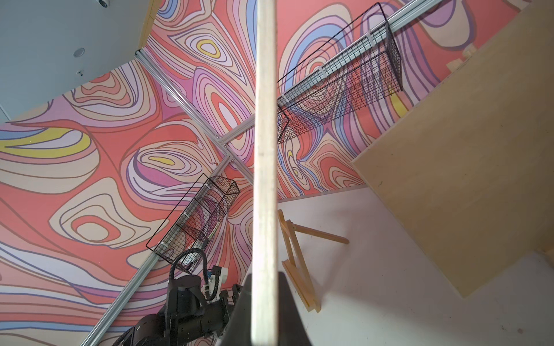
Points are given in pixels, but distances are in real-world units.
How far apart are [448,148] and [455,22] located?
12.07 inches

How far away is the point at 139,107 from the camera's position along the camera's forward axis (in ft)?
2.60

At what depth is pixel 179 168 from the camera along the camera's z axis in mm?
849

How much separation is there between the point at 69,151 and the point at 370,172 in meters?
0.87

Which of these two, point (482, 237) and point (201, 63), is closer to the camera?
point (482, 237)

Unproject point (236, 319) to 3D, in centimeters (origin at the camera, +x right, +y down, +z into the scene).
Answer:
(-1.1, 4.7, 6.6)

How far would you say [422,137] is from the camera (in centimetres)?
33.7

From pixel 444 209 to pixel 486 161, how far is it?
101 millimetres

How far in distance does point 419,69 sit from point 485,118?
0.25 m

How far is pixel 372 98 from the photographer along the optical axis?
1.988 ft

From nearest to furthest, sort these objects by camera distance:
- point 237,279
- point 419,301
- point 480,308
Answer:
point 480,308, point 419,301, point 237,279

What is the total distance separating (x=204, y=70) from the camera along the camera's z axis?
2.581ft

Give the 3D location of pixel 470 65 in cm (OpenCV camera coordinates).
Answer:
(34.1, -16.8, 32.6)

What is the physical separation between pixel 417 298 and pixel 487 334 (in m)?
0.11

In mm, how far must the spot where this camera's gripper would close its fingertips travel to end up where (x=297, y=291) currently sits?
645

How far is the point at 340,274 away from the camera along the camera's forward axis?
60.1 cm

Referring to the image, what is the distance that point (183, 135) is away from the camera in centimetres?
89.4

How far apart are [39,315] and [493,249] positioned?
41.39 inches

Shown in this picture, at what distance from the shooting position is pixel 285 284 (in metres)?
0.08

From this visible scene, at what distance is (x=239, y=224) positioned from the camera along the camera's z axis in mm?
1008

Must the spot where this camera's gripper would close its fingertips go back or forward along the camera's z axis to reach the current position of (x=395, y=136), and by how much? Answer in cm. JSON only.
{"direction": "forward", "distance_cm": 24.6}

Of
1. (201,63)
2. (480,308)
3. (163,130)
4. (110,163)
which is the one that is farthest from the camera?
(163,130)

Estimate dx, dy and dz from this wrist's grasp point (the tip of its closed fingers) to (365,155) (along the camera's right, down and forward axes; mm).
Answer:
(175, -80, 252)

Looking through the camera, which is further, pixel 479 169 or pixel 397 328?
pixel 397 328

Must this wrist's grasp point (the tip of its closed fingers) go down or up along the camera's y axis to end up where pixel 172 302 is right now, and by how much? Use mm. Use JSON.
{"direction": "down", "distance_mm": 208}

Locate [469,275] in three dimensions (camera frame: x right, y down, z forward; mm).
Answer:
(360, 171, 346)

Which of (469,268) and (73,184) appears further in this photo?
(73,184)
